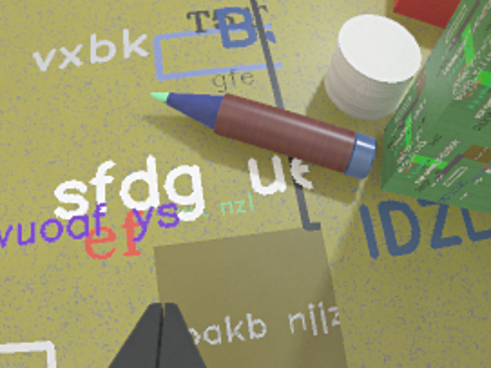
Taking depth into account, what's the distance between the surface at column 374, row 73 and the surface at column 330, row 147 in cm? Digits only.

3.7

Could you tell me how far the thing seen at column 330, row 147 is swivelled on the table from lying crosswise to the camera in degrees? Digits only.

17

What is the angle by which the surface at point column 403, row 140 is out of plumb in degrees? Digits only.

0

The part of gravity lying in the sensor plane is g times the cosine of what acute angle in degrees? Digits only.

67

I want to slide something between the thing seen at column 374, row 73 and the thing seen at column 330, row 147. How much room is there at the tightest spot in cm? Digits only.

1.5

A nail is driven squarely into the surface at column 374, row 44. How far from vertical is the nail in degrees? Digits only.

0

